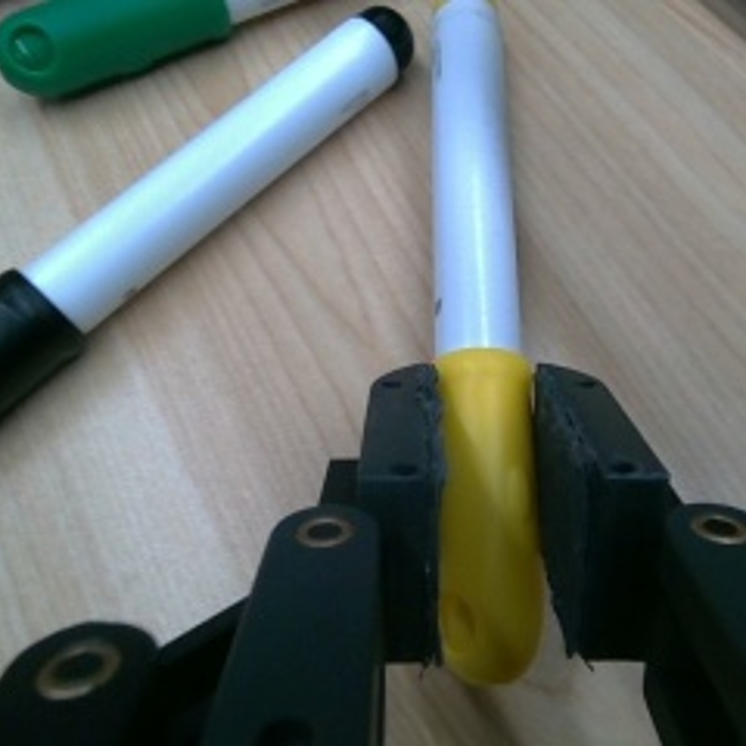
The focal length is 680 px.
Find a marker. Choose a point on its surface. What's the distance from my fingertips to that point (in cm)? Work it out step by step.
Where the fingertips would meet: pixel (481, 412), depth ≈ 11.2 cm
Marker: pixel (489, 579), depth ≈ 8.3 cm
Forward = object depth - fingertip depth = 8.3 - 11.2 = -2.9 cm
Right of the fingertips ≈ -0.1 cm
Down from the fingertips ≈ 1.9 cm
Total distance = sqrt(forward^2 + right^2 + down^2) = sqrt((-2.9)^2 + (-0.1)^2 + 1.9^2) = 3.5 cm
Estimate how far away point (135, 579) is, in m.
0.108
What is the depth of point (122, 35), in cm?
14.0
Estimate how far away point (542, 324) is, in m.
0.127
